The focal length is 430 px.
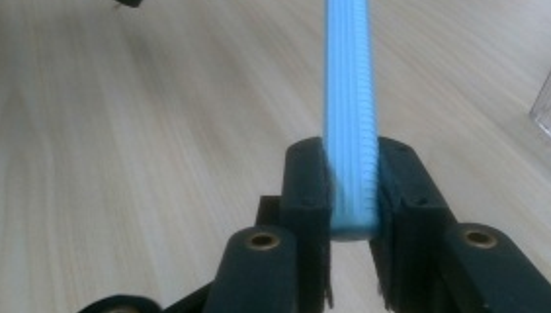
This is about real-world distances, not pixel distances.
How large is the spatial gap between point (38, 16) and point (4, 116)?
9.9 centimetres

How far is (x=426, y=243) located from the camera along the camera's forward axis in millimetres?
72

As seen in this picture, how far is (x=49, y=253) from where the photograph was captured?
177 millimetres

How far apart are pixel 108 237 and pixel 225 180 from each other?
0.055 m

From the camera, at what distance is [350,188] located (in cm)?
7.7

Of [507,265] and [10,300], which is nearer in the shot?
[507,265]

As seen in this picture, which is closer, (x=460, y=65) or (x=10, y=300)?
(x=10, y=300)

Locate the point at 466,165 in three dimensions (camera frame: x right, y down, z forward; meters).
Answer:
(0.099, 0.005, 0.213)

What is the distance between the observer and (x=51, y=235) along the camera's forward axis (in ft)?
0.598

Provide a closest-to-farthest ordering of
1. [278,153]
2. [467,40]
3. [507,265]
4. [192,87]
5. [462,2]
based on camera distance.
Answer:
1. [507,265]
2. [278,153]
3. [192,87]
4. [467,40]
5. [462,2]

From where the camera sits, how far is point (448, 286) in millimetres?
66

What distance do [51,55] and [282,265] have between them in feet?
0.839

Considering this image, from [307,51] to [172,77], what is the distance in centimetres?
8.8

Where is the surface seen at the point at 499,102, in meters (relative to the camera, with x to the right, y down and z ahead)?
(0.137, -0.033, 0.249)

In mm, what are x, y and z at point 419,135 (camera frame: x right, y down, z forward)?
(79, -11, 227)

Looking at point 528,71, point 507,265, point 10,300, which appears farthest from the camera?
point 528,71

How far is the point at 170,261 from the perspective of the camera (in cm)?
17.5

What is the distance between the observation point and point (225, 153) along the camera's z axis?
0.215 m

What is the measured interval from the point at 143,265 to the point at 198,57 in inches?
5.57

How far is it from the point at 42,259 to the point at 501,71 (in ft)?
0.914

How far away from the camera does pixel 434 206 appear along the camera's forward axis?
0.071m

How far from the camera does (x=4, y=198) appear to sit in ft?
0.637
